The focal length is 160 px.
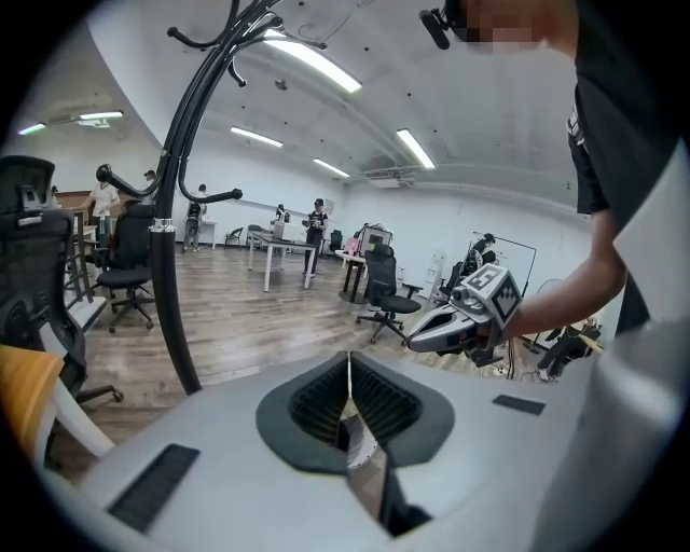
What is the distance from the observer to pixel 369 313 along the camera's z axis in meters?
2.380

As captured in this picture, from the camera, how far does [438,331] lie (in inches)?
8.64

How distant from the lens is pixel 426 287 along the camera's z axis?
3854mm

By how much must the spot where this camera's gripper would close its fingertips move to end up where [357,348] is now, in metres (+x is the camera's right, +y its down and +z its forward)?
(0.113, 0.664, 1.414)

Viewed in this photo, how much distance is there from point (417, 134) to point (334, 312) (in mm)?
3979

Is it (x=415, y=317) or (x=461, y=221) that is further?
(x=461, y=221)

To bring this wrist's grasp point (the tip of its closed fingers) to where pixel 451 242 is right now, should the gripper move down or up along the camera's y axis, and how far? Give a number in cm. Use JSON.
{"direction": "up", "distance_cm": 89.7}

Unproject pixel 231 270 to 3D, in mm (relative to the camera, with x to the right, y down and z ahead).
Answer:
(-2141, -119, 2693)

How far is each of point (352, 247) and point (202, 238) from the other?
4402mm

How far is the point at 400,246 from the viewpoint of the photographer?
4.499 m

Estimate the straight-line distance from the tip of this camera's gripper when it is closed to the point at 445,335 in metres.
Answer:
0.173

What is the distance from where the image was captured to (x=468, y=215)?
3.210m

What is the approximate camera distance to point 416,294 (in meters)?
3.983

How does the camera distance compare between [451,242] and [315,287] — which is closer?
[315,287]

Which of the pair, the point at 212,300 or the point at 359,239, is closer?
the point at 212,300

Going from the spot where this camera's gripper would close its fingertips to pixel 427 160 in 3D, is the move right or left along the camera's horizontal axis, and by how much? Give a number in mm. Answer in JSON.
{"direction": "right", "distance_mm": 1553}

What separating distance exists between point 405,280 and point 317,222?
2.849m

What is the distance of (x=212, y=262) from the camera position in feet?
9.219

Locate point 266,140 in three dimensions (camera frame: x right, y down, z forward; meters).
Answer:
(-1.754, -3.049, 2.800)

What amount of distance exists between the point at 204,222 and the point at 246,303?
3587 mm

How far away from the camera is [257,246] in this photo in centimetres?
487.0

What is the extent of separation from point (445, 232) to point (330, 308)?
3.432 meters

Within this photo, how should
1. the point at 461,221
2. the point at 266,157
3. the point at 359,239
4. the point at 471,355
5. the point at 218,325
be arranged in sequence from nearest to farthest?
the point at 471,355, the point at 218,325, the point at 359,239, the point at 461,221, the point at 266,157

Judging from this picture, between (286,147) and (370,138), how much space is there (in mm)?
2604

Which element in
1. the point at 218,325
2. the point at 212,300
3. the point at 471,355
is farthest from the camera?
the point at 212,300

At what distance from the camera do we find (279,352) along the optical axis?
4.054 feet

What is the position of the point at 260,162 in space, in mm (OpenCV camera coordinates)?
(-2507, -3387, 3904)
